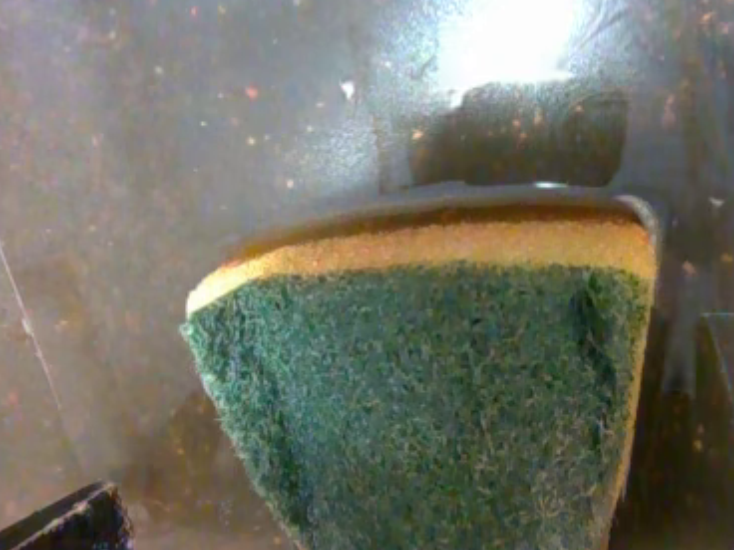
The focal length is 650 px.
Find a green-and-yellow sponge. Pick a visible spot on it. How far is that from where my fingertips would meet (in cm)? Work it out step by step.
Where the fingertips would meet: pixel (433, 519), depth ≈ 9.5 cm
Green-and-yellow sponge: pixel (423, 405), depth ≈ 7.5 cm
Ahead = object depth - fingertip depth = 7.5 - 9.5 = -2.0 cm
Right of the fingertips ≈ -0.1 cm
Down from the fingertips ≈ -2.1 cm
Distance = √(ahead² + right² + down²) = √((-2.0)² + (-0.1)² + (-2.1)²) = 2.9 cm
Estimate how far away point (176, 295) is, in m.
0.096
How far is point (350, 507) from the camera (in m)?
0.081
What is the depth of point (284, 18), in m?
0.087
